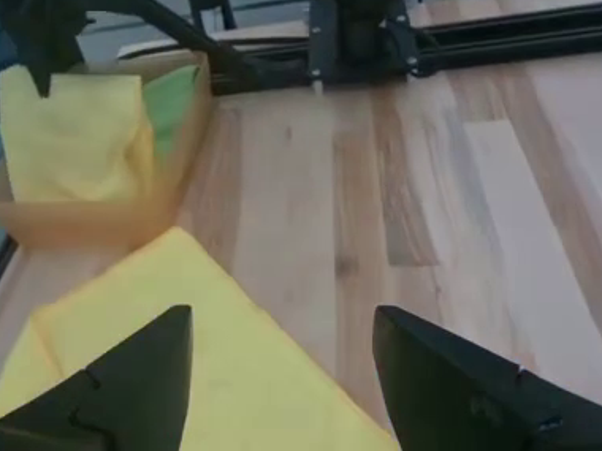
claw tip to the yellow towel @ (x=76, y=135) distance (millimetres): 399
